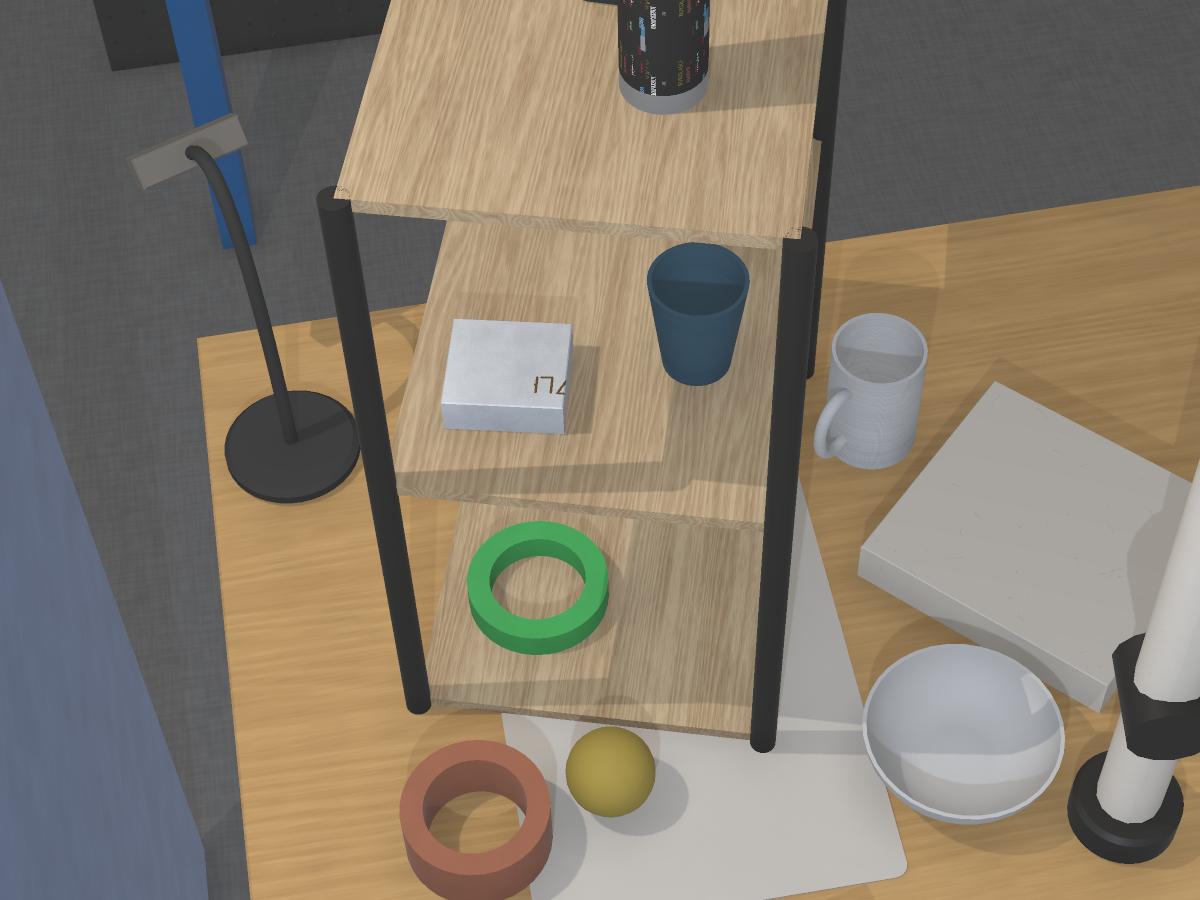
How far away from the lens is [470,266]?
5.229ft

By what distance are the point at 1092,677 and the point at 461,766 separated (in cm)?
47.9

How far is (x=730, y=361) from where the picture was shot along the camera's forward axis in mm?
1522

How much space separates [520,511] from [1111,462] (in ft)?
1.579

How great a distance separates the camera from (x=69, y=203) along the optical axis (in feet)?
10.973

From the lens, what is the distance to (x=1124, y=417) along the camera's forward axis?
1861mm

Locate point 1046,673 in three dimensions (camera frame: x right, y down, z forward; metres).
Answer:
(0.344, 0.172, 1.695)

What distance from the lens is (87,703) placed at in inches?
76.99

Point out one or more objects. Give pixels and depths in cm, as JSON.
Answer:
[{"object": "box", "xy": [1033, 541], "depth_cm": 173.6}]

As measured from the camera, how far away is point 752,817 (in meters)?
1.640

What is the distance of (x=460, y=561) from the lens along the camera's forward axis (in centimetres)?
177.2

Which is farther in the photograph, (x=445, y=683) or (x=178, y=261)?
(x=178, y=261)

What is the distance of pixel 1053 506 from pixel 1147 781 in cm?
28.4

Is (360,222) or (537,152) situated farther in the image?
(360,222)

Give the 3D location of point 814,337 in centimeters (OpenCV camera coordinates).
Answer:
(18.0, -9.5, 185.0)

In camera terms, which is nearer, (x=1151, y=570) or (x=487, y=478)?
(x=487, y=478)

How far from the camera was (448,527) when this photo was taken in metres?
1.807

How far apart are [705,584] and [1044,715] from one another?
0.936 feet
